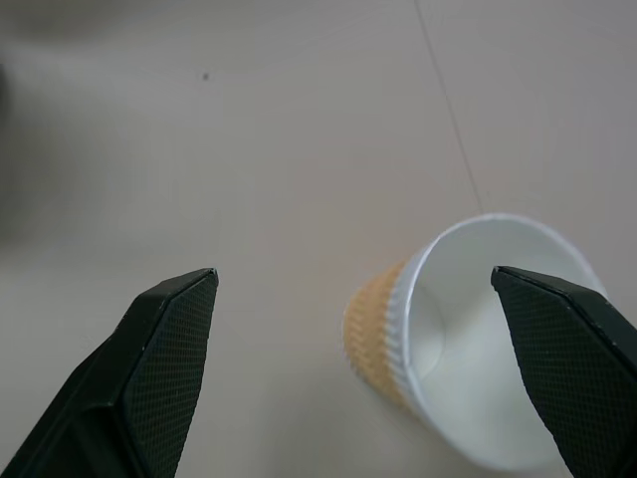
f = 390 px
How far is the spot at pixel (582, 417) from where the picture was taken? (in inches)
2.7 inches

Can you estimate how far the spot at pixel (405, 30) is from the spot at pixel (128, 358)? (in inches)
10.4 inches

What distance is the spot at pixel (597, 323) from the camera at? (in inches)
2.6 inches

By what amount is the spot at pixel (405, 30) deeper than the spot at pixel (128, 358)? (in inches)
7.6 inches

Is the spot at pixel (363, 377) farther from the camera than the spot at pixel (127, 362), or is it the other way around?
the spot at pixel (363, 377)

